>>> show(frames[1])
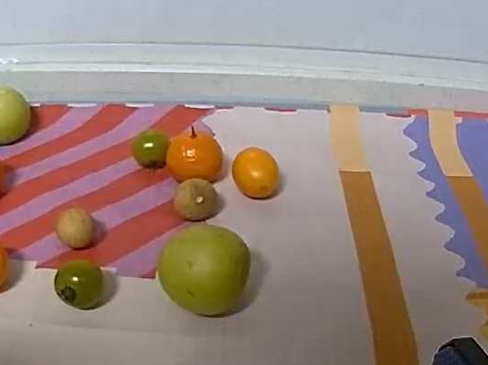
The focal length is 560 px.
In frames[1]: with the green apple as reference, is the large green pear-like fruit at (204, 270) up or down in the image down
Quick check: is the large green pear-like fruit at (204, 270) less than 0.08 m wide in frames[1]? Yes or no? yes
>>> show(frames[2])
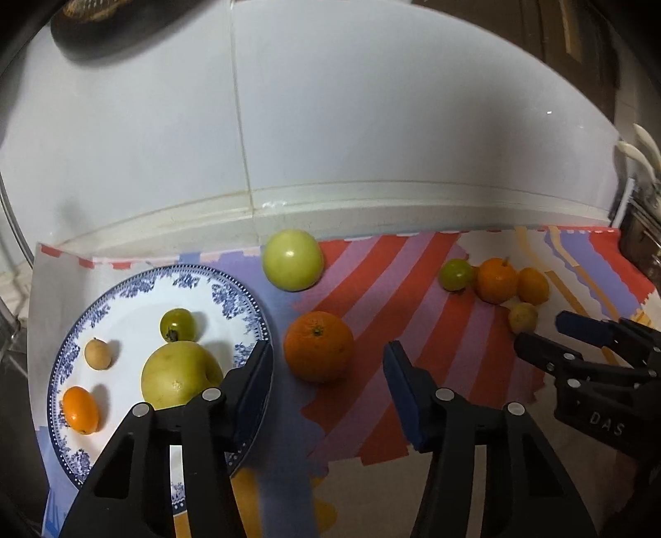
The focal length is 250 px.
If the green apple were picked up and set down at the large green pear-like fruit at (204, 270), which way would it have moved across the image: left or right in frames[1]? right
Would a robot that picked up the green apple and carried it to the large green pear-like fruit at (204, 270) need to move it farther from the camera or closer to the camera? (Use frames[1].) closer
